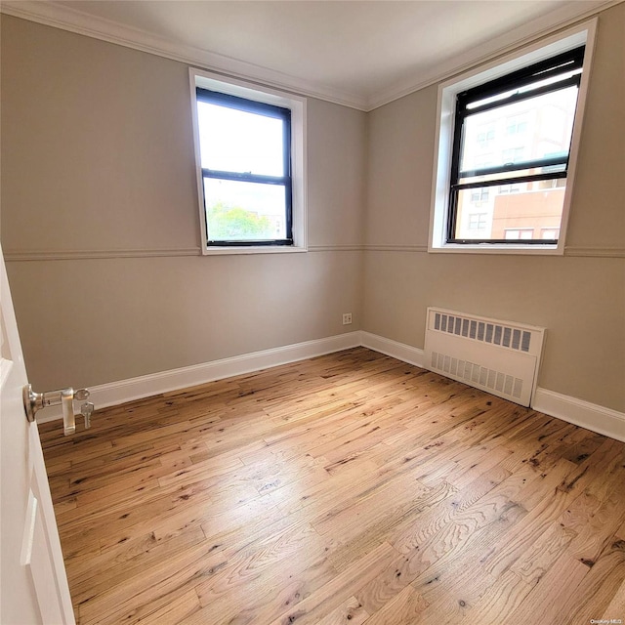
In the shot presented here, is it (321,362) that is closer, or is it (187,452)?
(187,452)

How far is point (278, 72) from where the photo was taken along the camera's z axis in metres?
2.69

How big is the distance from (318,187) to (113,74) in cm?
172

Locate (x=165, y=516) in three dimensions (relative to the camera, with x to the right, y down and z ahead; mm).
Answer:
(-663, 919, 1492)

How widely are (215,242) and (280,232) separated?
65 cm

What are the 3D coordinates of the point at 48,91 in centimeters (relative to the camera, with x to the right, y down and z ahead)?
(-158, -132, 198)

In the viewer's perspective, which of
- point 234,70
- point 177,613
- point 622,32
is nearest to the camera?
point 177,613

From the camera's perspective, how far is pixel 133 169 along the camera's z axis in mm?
2279

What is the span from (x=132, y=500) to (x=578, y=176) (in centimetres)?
305

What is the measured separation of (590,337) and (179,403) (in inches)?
111

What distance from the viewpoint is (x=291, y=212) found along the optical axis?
3.17m

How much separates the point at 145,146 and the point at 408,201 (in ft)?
7.17

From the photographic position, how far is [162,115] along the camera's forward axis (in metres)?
2.33

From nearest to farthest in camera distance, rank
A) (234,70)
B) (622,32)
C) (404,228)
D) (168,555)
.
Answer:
(168,555)
(622,32)
(234,70)
(404,228)

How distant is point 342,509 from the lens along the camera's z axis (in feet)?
4.99

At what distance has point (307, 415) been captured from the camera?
2.31m

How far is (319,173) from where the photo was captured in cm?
313

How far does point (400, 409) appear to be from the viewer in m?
2.38

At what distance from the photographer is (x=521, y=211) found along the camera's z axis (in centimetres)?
240

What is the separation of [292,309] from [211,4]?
2.21 metres

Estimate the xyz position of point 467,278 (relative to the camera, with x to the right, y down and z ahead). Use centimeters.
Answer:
(125, -27, 268)

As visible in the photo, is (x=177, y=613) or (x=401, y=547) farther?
(x=401, y=547)

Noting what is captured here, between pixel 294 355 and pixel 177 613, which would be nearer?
pixel 177 613
